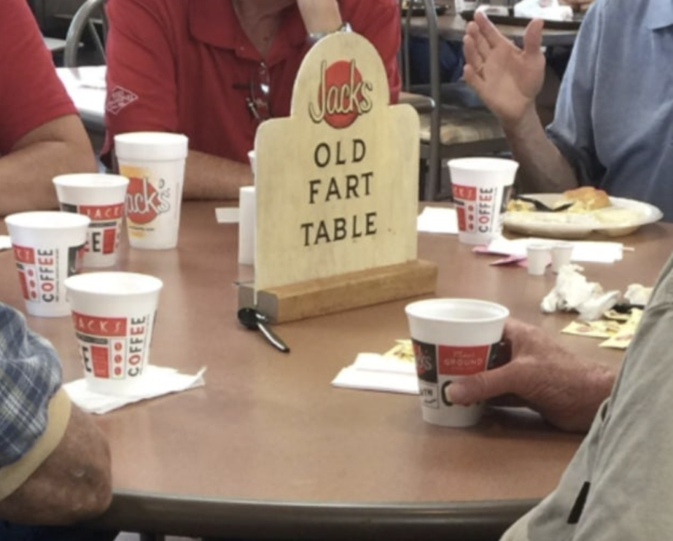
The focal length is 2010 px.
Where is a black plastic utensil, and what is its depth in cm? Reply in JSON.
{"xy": [542, 205], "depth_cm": 288.2}
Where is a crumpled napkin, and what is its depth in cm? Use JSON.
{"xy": [146, 391], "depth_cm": 210.0}
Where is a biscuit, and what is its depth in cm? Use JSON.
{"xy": [585, 199], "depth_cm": 287.2}
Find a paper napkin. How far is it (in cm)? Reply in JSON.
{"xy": [578, 248], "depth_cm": 269.0}
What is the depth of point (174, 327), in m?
2.31
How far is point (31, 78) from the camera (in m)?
3.07
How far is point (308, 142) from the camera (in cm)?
233.6
